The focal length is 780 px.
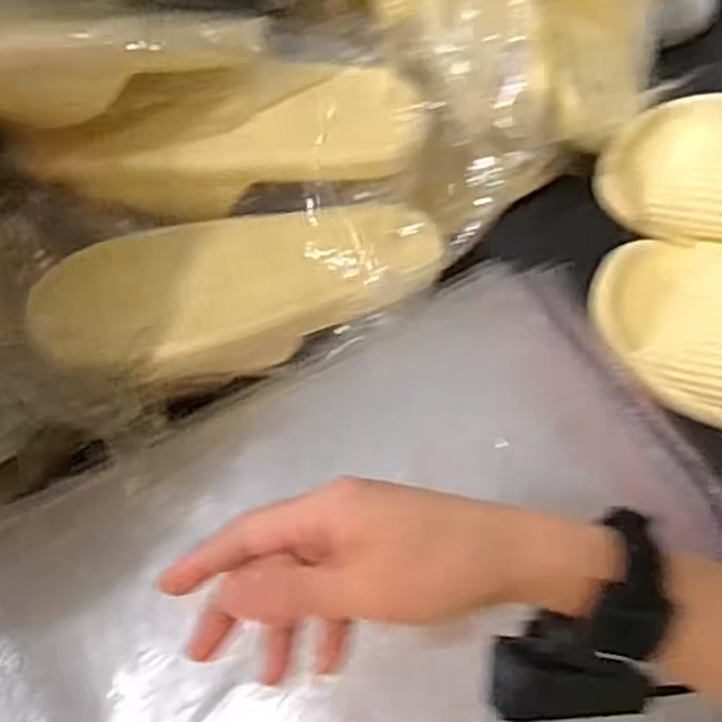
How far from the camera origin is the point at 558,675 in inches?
12.07

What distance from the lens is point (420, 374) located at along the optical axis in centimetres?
48.3

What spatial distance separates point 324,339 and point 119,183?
15.1cm

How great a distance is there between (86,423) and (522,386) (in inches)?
9.89

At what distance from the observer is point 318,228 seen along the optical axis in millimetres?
489

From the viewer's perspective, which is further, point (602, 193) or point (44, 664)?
point (602, 193)

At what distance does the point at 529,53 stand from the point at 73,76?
0.30m

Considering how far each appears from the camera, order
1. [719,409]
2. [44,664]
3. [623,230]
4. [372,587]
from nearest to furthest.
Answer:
[372,587] < [44,664] < [719,409] < [623,230]

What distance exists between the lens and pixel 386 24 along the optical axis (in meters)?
0.55

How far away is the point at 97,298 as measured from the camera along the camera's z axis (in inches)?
18.06

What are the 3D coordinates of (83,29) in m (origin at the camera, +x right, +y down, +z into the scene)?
(-0.149, -0.179, 0.462)

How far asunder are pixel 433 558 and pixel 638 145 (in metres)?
0.38

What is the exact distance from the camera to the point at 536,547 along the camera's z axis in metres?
0.28

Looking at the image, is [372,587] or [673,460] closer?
[372,587]

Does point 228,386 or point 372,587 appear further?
point 228,386

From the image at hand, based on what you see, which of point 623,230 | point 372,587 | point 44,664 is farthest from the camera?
point 623,230

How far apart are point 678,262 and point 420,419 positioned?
0.19 m

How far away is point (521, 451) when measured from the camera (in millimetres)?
458

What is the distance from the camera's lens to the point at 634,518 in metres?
0.32

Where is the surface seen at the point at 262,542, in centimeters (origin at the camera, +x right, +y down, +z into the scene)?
(-3.7, 7.1, 30.0)

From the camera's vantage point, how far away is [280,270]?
1.597ft

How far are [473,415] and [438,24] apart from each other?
10.52 inches

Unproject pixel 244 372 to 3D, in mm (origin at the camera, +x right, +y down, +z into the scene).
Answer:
(-65, 9, 460)
